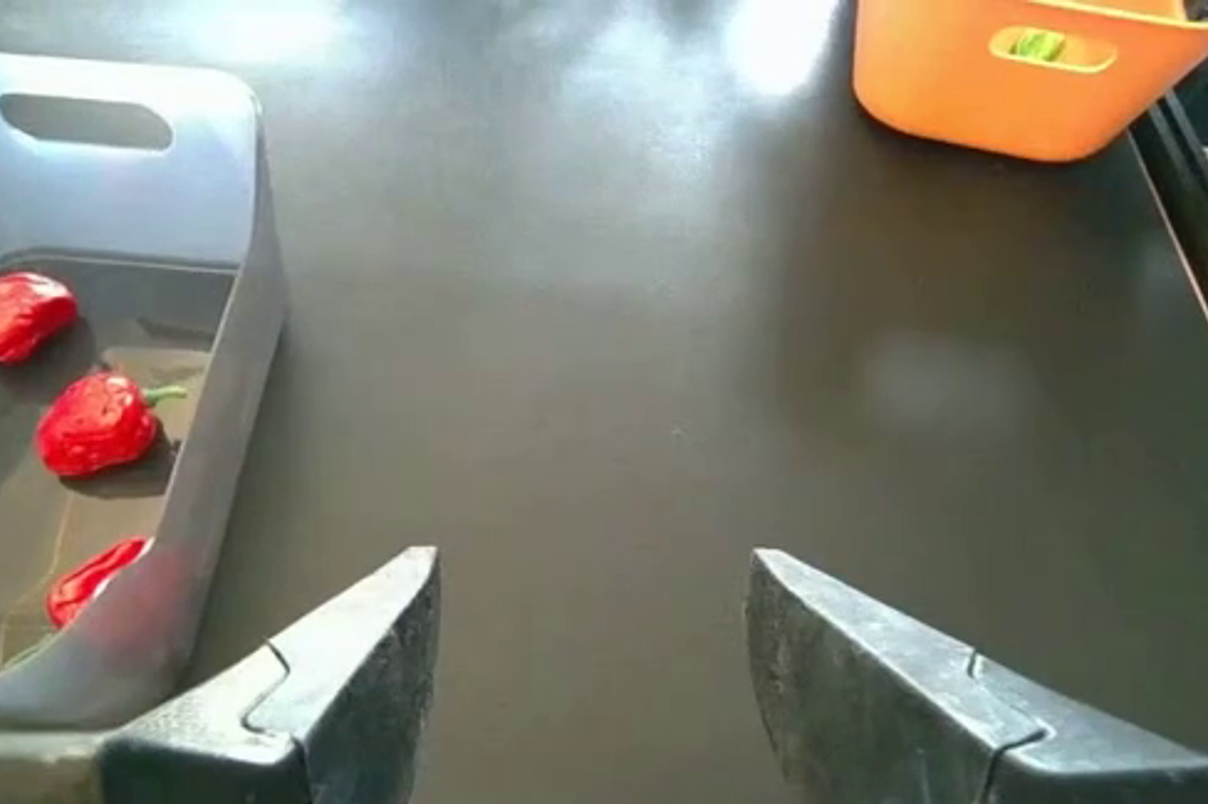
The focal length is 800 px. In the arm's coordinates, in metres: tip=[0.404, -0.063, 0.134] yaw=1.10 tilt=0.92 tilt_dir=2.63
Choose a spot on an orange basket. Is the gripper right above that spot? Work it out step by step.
Orange basket: pixel (996, 75)
Spot straight below the gripper: (530, 787)
Offset right in the picture ≈ 0.199 m
Offset up in the picture ≈ 0.276 m
Picture right, in the arm's axes = (cos(yaw), sin(yaw)) = (cos(1.10), sin(1.10)) = (0.454, 0.891)
Picture up, in the arm's axes = (-sin(yaw), cos(yaw)) = (-0.891, 0.454)
Move = offset right × picture right + offset up × picture up = 0.199 × (0.454, 0.891) + 0.276 × (-0.891, 0.454) = (-0.156, 0.303) m
Goal = tip + move = (0.404, -0.063) + (-0.156, 0.303) = (0.248, 0.240) m
Length of the move = √((-0.156)² + 0.303²) = 0.341 m
Lined up (within 0.02 m)? 0.341 ≥ 0.02, so no
